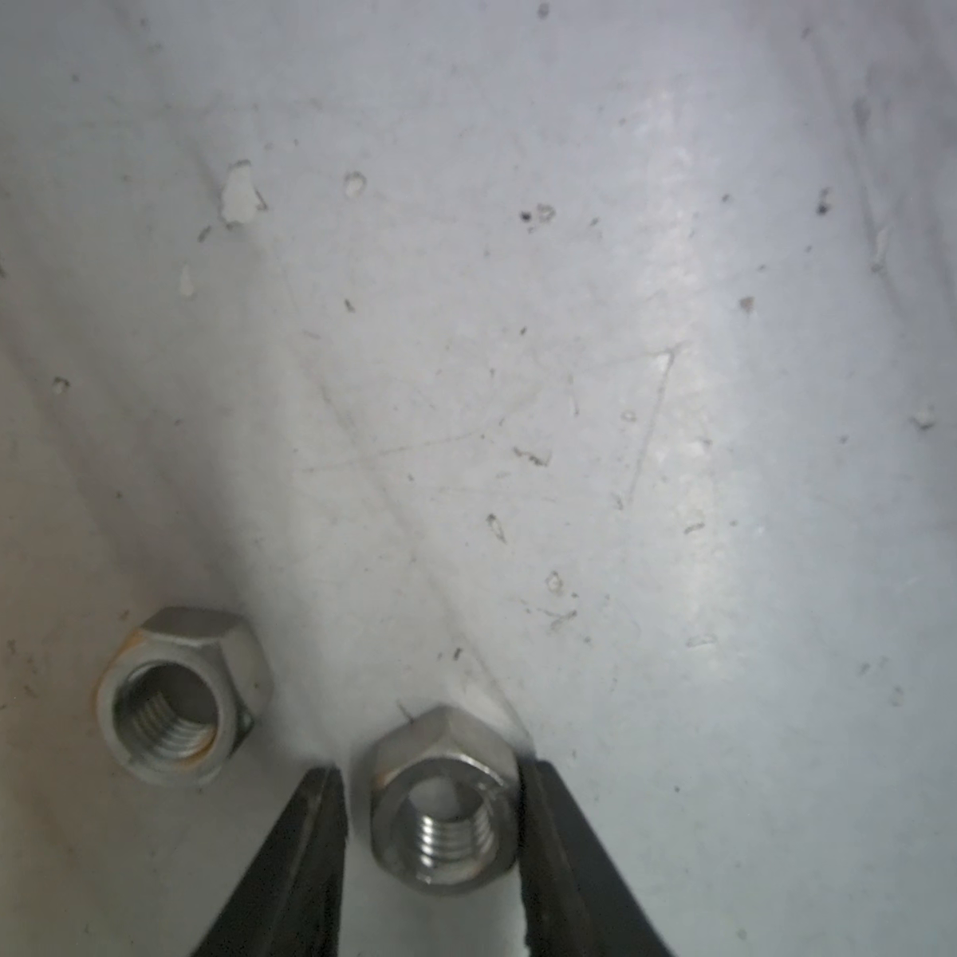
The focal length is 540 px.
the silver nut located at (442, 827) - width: 0.9in
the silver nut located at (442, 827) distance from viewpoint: 3.5in
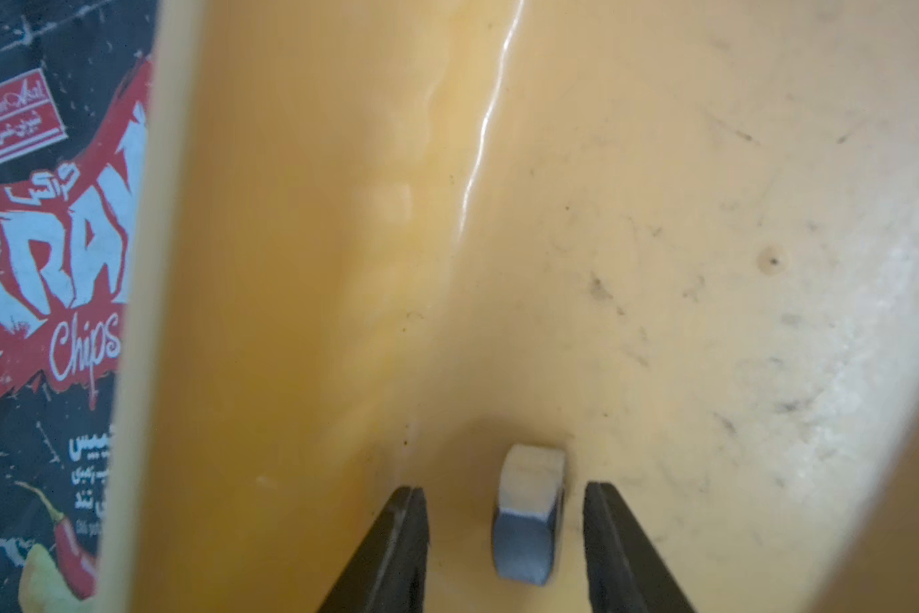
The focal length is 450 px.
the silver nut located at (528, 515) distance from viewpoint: 3.7in
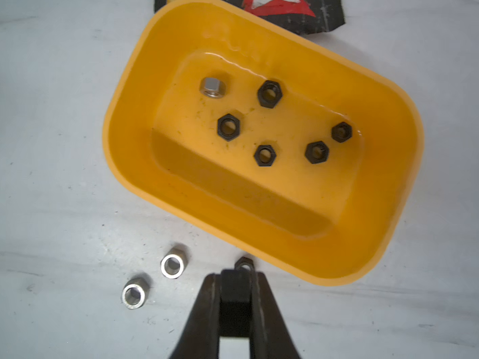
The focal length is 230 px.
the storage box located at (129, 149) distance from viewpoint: 8.3in
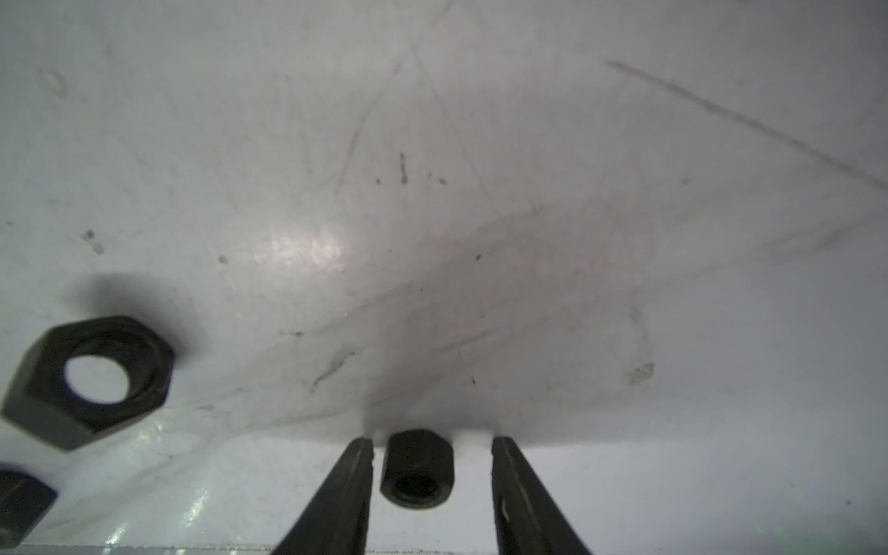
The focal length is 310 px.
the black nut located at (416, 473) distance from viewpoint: 3.6in
